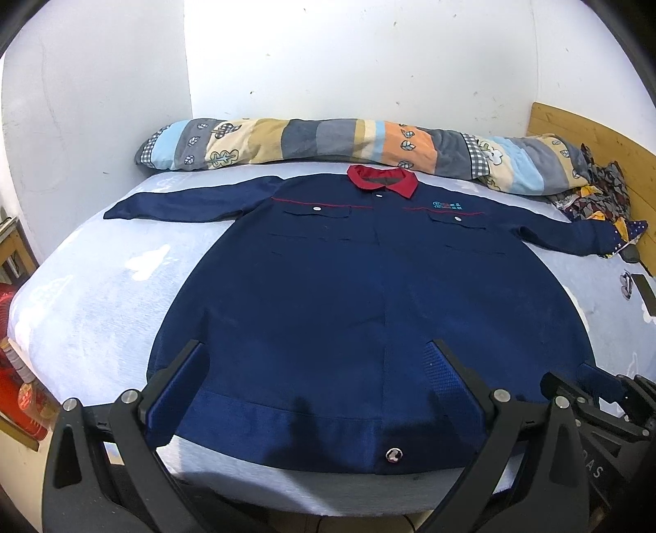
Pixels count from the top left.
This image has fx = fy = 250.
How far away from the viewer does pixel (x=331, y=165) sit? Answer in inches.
27.6 in.
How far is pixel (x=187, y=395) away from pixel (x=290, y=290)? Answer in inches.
8.1 in.
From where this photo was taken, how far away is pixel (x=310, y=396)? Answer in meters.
0.188 m.
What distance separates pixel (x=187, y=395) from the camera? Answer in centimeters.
7.9 cm.
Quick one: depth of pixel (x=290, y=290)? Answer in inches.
11.1 in.
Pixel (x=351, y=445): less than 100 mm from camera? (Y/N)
N.
